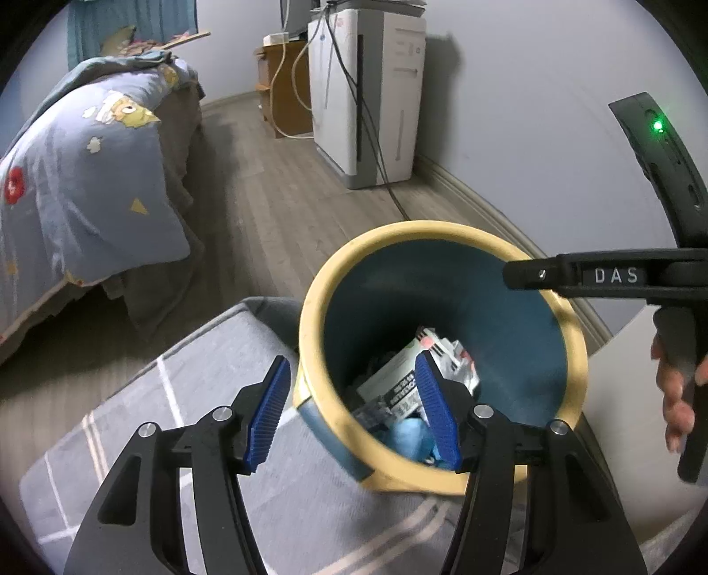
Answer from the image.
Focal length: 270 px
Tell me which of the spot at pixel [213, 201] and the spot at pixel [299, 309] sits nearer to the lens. The spot at pixel [299, 309]
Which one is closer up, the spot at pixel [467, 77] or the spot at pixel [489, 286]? The spot at pixel [489, 286]
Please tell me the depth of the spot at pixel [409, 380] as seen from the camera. About 327 millimeters
